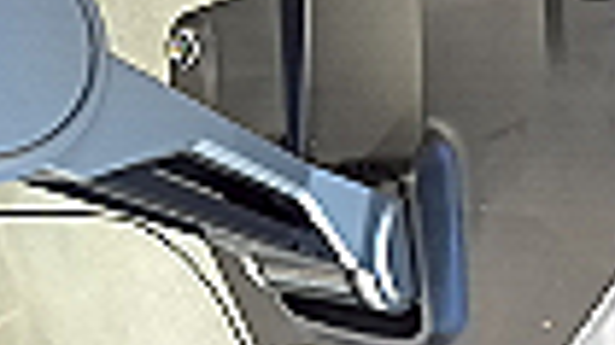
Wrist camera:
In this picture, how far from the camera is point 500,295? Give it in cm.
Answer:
47.8
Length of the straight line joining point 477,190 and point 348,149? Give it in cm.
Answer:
18.3
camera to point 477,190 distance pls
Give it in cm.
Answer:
48.0
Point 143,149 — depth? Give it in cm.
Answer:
29.2
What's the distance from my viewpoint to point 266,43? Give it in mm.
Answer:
652
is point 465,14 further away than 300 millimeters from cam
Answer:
yes
